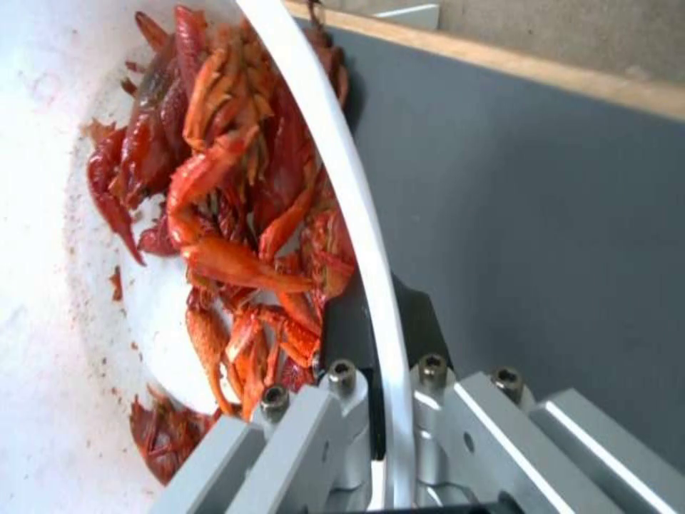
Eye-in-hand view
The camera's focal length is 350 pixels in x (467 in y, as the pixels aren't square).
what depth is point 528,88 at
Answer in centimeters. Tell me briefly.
Along the camera's viewing axis, point 528,88 is 26.9 cm out.

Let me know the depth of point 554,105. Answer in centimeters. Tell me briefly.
The camera sees point 554,105 at a depth of 25.9 cm.

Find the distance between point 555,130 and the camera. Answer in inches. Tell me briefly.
Measured from the camera, point 555,130 is 10.3 in away.

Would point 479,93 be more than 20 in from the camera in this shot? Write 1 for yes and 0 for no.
0

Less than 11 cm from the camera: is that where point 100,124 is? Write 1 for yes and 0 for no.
0

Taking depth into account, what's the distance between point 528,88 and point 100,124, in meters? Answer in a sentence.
The segment joining point 528,88 and point 100,124 has a length of 0.288 m.

